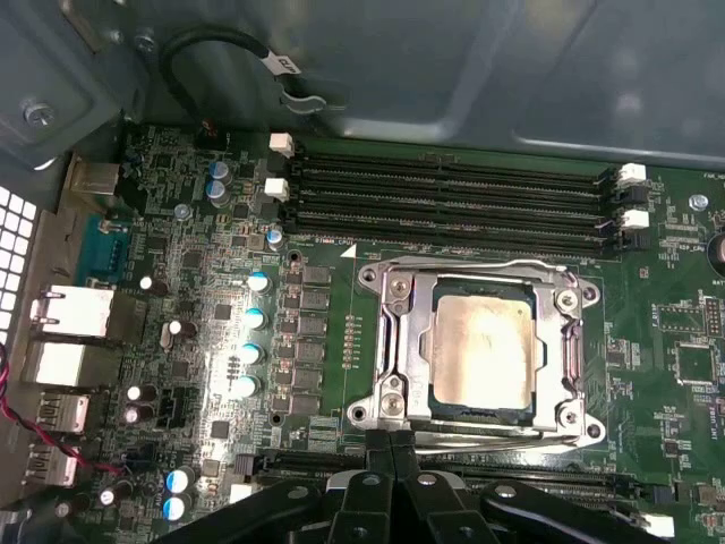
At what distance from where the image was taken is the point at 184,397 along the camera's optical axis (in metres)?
0.176

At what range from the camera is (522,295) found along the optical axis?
18.5 centimetres

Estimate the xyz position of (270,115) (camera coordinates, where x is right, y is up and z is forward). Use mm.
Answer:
(-38, 69, 192)

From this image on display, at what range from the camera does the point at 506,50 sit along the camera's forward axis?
0.477 feet

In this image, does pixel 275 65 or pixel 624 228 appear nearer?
pixel 275 65

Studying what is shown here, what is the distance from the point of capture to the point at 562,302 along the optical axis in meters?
0.183

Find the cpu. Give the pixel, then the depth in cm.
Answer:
[482,353], 17.5 cm

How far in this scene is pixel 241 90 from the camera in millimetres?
176

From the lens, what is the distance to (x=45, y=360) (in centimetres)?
15.1

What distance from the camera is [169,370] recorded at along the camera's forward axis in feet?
0.585

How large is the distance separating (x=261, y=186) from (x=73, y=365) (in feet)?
0.325

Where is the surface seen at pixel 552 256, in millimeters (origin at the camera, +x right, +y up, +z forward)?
(83, 9, 193)

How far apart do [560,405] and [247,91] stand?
0.570 feet

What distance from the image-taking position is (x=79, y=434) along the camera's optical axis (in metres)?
0.160

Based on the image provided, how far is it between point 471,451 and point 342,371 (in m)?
0.059

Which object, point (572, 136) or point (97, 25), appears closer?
point (97, 25)

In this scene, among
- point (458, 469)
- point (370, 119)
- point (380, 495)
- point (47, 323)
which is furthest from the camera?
point (370, 119)
